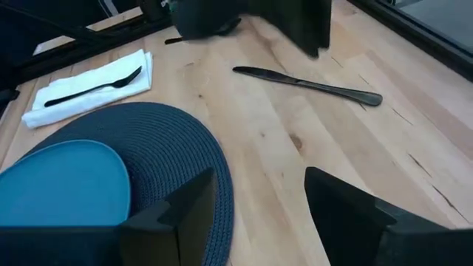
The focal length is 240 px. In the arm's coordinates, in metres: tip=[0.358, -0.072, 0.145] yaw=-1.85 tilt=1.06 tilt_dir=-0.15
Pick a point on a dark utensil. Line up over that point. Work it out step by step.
Dark utensil: at (366, 98)
Where the gripper would land: (286, 253)
Gap right in the image: about 0.125 m
Gap up in the image: about 0.175 m
Image right, in the arm's axes = (cos(yaw), sin(yaw)) = (cos(-1.85), sin(-1.85)) = (-0.276, -0.961)
Image up, in the arm's axes = (-sin(yaw), cos(yaw)) = (0.961, -0.276)
Move = gap right * image right + gap up * image up = 0.125 * (-0.276, -0.961) + 0.175 * (0.961, -0.276) = (0.134, -0.168) m
Target = tip + move = (0.358, -0.072) + (0.134, -0.168) = (0.492, -0.240) m
Distance to move = sqrt(0.134^2 + (-0.168)^2) = 0.215 m
Lined up to begin with (within 0.02 m)? 0.215 >= 0.02, so no
